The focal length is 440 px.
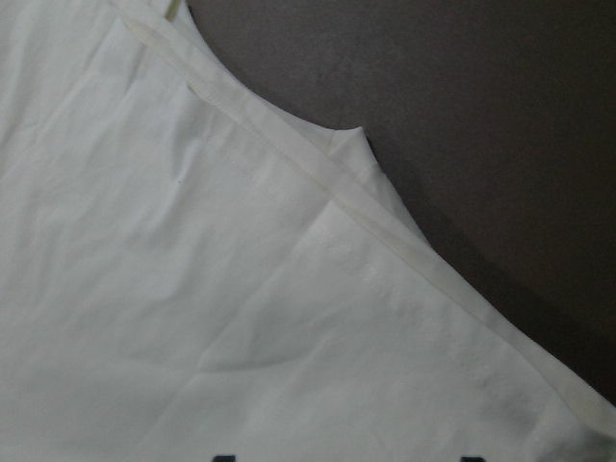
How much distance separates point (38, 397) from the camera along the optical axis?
265 mm

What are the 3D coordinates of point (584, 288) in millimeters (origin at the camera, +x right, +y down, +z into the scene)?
(110, 24, 178)

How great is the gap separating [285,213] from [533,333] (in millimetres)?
126

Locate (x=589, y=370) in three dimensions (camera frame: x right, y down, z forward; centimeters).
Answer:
(10.9, 5.5, 17.2)

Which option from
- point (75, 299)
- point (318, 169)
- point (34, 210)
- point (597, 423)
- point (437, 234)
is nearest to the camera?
point (597, 423)

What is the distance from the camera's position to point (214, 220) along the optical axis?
246 millimetres

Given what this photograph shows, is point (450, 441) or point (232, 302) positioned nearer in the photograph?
point (450, 441)

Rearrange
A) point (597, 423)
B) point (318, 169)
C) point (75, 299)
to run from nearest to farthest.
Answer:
1. point (597, 423)
2. point (318, 169)
3. point (75, 299)

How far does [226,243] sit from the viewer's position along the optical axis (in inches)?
9.45

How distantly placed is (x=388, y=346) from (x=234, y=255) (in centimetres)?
9.2

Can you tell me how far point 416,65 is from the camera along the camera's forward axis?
22.4 centimetres

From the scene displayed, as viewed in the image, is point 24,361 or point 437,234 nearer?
point 437,234

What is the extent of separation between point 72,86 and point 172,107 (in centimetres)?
9.5

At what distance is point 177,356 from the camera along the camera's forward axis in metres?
0.236

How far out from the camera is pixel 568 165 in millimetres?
190

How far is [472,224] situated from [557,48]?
0.294 feet

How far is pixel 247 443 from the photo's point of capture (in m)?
0.212

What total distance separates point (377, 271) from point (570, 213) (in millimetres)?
84

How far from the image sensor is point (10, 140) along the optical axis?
1.054 feet

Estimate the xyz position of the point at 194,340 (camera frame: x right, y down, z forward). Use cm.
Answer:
(-6.0, 5.8, 23.4)

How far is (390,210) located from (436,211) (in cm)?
2.1

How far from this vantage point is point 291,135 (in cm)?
23.9
